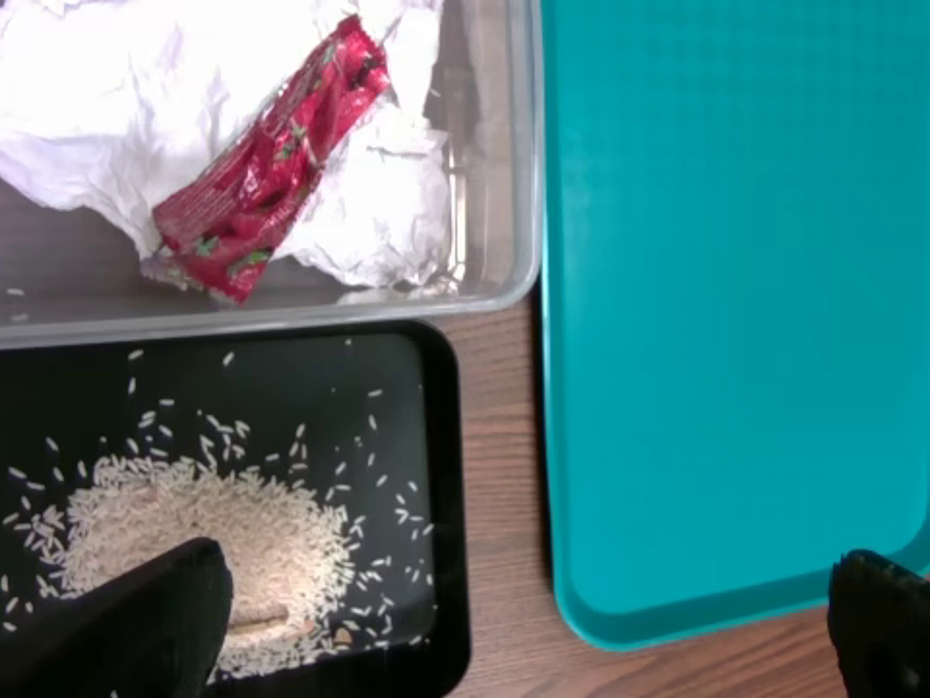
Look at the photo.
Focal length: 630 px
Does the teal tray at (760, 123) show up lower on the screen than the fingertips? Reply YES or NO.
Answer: NO.
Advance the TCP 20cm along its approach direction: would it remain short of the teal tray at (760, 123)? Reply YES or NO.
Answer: YES
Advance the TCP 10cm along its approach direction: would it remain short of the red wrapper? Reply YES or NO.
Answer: YES
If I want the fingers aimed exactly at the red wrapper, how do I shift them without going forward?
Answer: I'd say 11.6cm left and 1.2cm up.
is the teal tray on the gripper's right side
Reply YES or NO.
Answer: YES
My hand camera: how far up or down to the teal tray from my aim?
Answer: Roughly 3.0cm up.
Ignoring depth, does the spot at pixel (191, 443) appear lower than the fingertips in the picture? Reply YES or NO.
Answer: NO.
